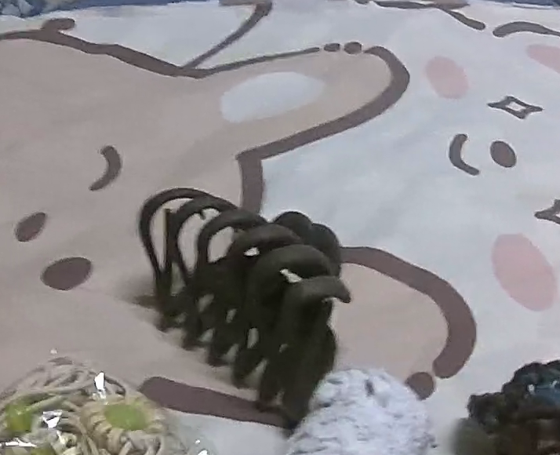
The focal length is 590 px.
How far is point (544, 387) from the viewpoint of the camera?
0.159 metres

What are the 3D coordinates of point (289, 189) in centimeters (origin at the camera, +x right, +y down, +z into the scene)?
(0.5, -2.0, 30.0)

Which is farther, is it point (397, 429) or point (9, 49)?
point (9, 49)

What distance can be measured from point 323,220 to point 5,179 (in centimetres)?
18.6

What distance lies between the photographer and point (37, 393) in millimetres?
179

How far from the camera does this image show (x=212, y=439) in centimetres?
20.0

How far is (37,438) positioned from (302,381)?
0.310 feet

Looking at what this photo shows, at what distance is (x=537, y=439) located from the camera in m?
0.150

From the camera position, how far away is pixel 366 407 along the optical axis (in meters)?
0.159

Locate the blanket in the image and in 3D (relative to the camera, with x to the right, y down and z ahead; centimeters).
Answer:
(347,111), at (3.9, -7.1, 34.6)

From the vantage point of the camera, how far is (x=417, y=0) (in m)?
0.442

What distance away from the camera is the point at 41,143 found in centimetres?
33.8

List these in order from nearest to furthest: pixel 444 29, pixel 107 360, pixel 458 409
pixel 458 409 < pixel 107 360 < pixel 444 29

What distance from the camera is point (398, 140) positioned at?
323 mm

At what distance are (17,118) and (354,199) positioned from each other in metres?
0.224

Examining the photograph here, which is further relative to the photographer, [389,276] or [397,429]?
[389,276]

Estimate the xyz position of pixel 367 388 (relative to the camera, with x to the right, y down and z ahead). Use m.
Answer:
(0.026, 0.047, 0.165)

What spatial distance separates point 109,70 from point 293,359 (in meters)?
0.274
